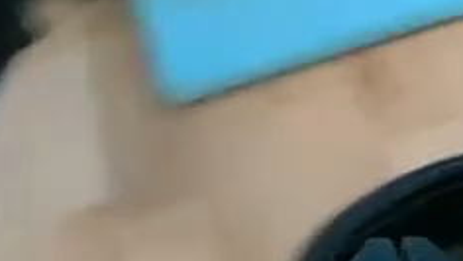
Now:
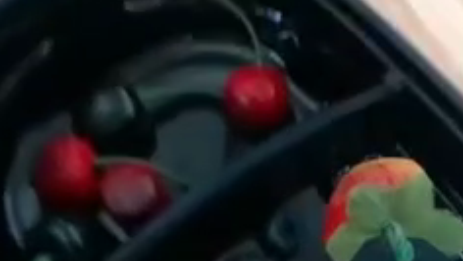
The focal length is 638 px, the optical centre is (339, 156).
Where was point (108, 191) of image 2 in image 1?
out of view
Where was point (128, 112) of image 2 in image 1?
out of view
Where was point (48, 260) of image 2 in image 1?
out of view
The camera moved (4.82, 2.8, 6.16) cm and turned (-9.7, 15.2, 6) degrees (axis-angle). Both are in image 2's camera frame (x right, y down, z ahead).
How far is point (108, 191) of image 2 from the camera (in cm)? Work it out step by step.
In image 1: out of view, so can't triangulate
Depth ≈ 21.8 cm
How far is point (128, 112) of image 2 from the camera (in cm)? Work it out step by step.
In image 1: out of view, so can't triangulate
Depth ≈ 22.8 cm
